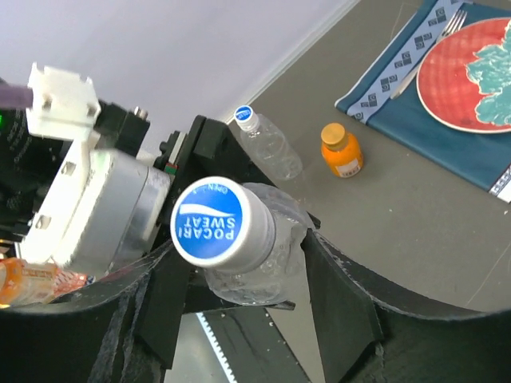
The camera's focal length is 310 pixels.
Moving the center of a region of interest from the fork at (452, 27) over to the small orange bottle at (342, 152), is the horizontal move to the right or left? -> left
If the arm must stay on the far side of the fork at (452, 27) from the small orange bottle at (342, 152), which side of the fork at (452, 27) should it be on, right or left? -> right
